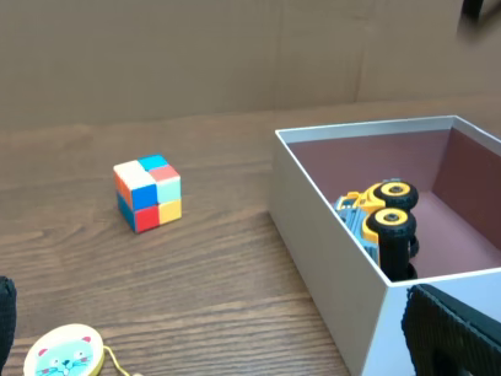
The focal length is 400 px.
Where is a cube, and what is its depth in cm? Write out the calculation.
Location: (146, 177)
Endpoints: (140, 159), (159, 225)
Size in pixels = sqrt((159 - 140)^2 + (225 - 159)^2) = 69 px
Actual size ≈ 6.7 cm
Distance = focal length * actual size / size in pixels = 400 * 6.7 / 69 = 38.8 cm
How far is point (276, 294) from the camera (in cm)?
31.5
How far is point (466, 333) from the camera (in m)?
0.073
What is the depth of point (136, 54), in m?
0.565
